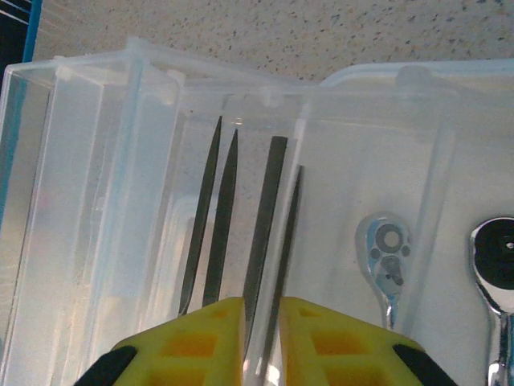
to point at the tray near [450, 185] how must the gripper move in left right and up down
No need to be exact. 95 millimeters right, then 8 millimeters up.
Compute the distance along the gripper's forward axis from the finger tips to the tray near [450, 185]. No need to be exact. Approximately 74 millimeters.
